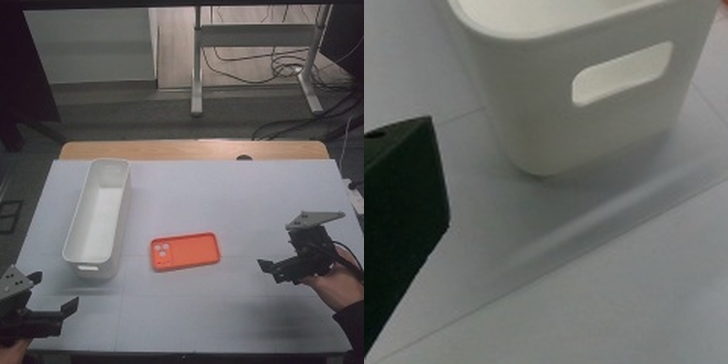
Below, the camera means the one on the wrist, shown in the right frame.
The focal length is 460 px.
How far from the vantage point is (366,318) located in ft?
0.243

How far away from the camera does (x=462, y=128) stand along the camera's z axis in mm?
237

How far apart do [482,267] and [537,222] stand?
0.029 m

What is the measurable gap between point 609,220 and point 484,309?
0.207ft

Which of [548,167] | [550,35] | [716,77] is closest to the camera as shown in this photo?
[550,35]

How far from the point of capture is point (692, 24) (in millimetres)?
156

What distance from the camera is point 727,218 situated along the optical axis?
0.201 metres

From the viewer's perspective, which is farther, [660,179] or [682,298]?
[660,179]

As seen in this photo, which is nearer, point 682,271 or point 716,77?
point 682,271

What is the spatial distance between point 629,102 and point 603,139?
23 millimetres

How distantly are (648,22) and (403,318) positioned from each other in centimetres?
14.4

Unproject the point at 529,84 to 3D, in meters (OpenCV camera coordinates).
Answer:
(-0.005, -0.032, 0.154)

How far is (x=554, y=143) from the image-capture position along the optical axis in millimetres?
190

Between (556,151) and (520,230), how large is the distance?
0.127ft

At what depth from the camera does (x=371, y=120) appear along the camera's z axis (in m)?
0.244

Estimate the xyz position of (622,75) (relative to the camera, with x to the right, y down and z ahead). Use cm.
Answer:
(4.1, -5.7, 24.2)

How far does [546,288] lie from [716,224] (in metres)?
0.080

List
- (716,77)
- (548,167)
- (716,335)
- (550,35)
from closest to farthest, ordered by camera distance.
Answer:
(550,35)
(716,335)
(548,167)
(716,77)

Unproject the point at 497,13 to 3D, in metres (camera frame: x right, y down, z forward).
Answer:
(-0.027, -0.097, 0.274)

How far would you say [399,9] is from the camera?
0.924ft

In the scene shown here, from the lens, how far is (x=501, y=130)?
0.637ft

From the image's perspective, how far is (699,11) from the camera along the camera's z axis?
150 millimetres

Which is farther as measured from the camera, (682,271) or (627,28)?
(682,271)
